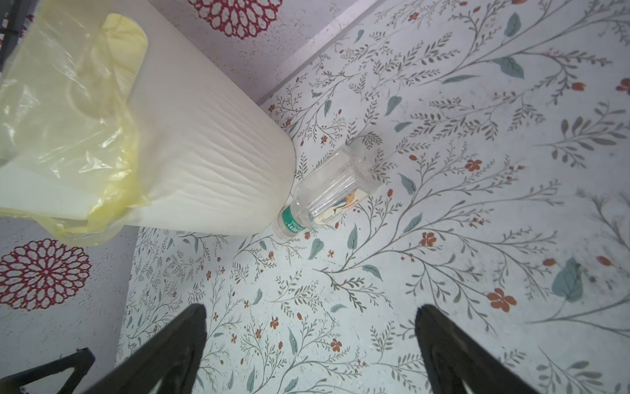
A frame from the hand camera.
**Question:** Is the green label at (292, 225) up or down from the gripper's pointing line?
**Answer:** Move down.

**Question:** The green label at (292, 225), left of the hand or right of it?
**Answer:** Left, judging by the image.

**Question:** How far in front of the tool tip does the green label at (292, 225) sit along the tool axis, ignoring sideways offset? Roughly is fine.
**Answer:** 8 in from the fingertips.

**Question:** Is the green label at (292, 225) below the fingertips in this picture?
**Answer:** No.

